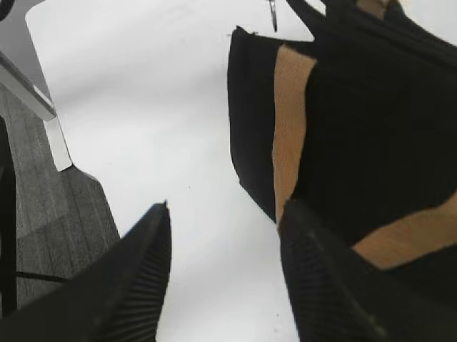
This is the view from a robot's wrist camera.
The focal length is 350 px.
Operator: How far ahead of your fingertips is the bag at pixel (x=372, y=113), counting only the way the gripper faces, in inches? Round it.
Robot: 4 inches
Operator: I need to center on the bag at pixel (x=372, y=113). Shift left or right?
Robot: right
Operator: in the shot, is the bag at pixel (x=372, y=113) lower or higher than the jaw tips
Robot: higher
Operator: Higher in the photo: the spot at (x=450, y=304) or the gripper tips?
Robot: the gripper tips
